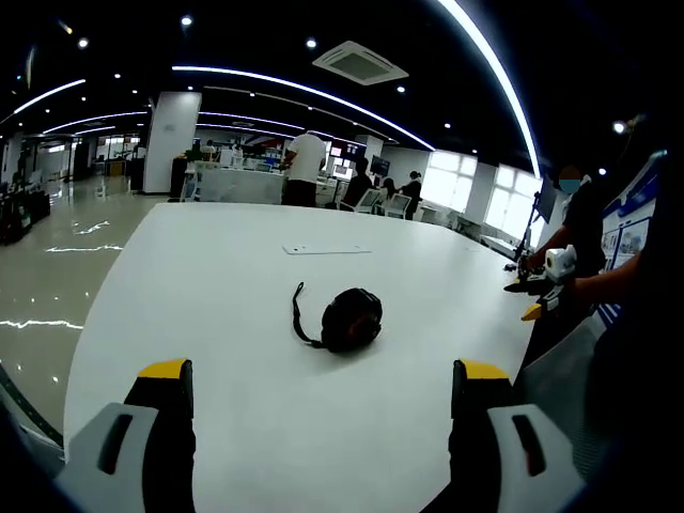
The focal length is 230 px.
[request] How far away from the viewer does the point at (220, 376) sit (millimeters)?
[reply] Approx. 214 mm
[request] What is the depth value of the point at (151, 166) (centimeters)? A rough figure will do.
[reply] Approx. 362 cm
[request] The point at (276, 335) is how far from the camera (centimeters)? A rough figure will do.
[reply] Approx. 31 cm
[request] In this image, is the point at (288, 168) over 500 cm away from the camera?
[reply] No
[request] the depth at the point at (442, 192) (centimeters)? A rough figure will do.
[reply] Approx. 593 cm
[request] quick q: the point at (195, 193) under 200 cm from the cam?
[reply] No
